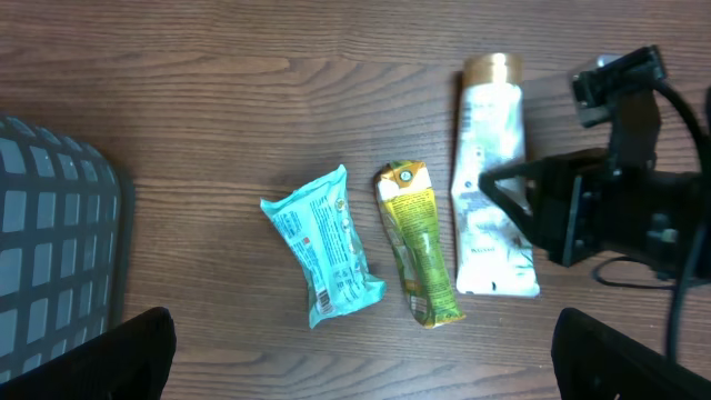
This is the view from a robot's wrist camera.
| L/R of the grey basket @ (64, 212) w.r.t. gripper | Left |
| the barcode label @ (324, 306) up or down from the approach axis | Down |
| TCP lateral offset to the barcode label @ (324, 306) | Left by 2.8 cm |
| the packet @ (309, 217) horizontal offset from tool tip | Left by 4.2 cm |
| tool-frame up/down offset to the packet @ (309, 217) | Down by 7.9 cm |
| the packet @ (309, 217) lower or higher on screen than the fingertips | Higher |
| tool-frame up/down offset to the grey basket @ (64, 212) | Down by 4.1 cm |
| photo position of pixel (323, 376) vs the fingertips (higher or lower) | Lower |
